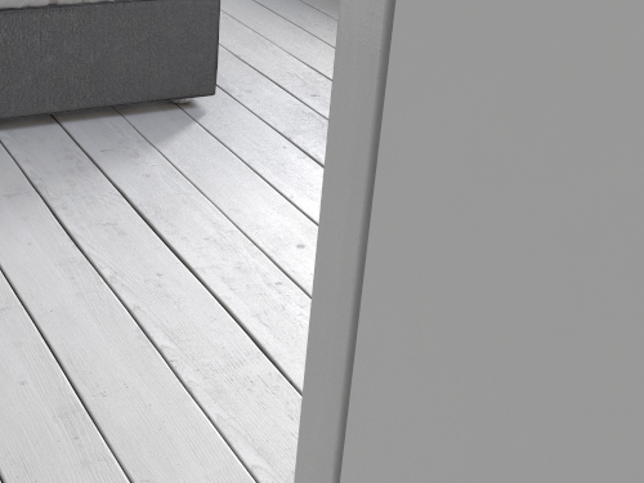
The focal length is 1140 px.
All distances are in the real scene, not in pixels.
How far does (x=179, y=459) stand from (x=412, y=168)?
4.36 feet

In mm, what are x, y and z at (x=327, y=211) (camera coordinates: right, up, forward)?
(3, 16, 597)

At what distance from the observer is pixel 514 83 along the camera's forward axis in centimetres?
44

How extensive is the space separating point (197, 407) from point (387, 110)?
1.42 m

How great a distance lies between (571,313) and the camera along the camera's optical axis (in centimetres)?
44

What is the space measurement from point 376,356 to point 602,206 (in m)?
0.18

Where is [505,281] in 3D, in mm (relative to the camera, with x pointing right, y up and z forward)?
(73, -16, 468)

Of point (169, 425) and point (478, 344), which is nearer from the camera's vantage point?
point (478, 344)

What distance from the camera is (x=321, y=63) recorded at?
3.52 m

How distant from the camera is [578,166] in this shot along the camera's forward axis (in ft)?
1.37

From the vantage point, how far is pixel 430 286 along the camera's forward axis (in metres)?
0.52

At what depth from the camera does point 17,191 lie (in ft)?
8.34

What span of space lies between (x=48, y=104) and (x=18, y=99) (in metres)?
0.08

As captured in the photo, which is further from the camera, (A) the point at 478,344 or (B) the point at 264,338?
(B) the point at 264,338

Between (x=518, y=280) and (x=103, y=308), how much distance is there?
1.74 m

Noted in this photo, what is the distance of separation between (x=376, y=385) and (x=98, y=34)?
242 cm

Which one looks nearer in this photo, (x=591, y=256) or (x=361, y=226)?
(x=591, y=256)

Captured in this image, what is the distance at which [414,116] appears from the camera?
19.8 inches

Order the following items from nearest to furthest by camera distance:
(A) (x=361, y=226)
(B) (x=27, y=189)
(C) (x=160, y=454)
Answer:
(A) (x=361, y=226), (C) (x=160, y=454), (B) (x=27, y=189)

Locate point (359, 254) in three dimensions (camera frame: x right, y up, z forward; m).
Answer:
(0.02, -0.01, 0.59)

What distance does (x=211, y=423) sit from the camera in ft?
6.09

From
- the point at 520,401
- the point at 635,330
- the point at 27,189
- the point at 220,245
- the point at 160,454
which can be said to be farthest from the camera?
the point at 27,189

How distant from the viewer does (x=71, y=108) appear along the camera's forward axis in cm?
289
